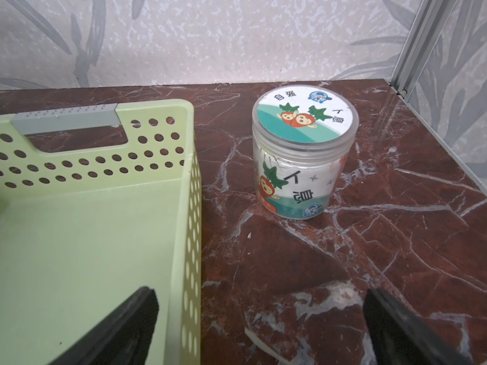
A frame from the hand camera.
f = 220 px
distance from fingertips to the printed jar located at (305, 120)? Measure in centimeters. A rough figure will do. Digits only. 12
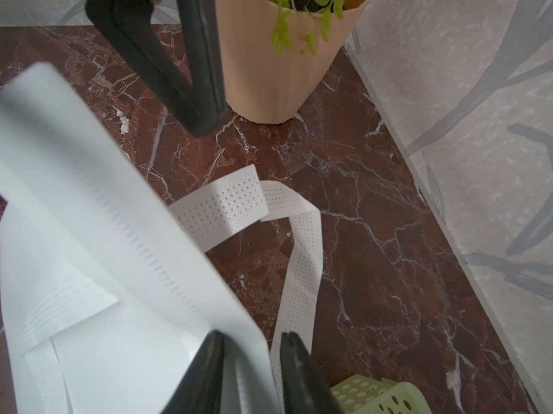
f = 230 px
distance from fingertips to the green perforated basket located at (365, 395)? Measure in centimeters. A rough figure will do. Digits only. 21
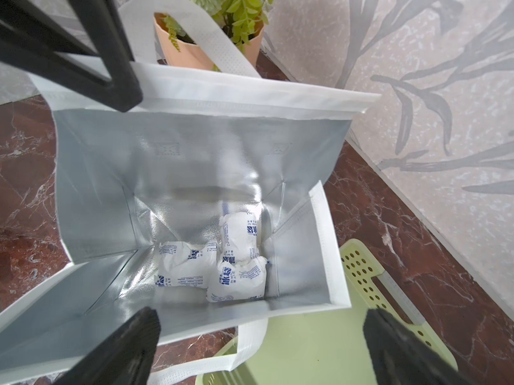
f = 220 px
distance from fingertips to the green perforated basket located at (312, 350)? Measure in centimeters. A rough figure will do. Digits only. 33
